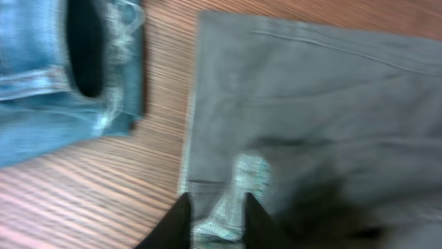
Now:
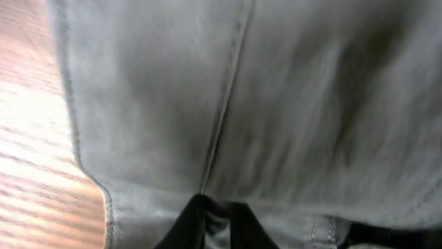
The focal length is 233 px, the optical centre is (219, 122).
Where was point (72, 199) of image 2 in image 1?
[151, 219]
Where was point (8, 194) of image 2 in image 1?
[123, 215]
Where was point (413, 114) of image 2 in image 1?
[323, 168]
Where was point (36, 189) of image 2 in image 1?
[136, 213]
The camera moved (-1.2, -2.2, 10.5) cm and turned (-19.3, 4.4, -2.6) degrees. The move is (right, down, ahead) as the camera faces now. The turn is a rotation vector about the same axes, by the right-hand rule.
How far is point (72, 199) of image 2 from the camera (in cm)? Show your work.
Same point in image 1: (151, 219)
Lens distortion: small
Corrected for the turn = (151, 219) rotated by (19.3, -4.4, 2.6) degrees = (134, 133)
Disparity in y = 133 - 199 = -66 px
Pixels from centre = 133 - 122 = 11 px
Depth = (focal length · move down - pixels from centre · move ahead) / disparity = (233 · (-2.2) - 11 · 10.5) / (-66) = (-512.6 - 115.5) / (-66) = -628.1 / (-66) = 9.5 cm
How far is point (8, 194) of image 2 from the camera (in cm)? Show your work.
Same point in image 1: (123, 215)
Lens distortion: small
Corrected for the turn = (123, 215) rotated by (19.3, -4.4, 2.6) degrees = (107, 129)
Disparity in x = 107 - 8 = 99 px
Pixels from centre = 107 - 219 = -112 px
Depth = (focal length · move right - pixels from centre · move ahead) / disparity = (233 · (-1.2) - (-112) · 10.5) / 99 = (-279.6 - (-1176)) / 99 = 896.4 / 99 = 9.1 cm
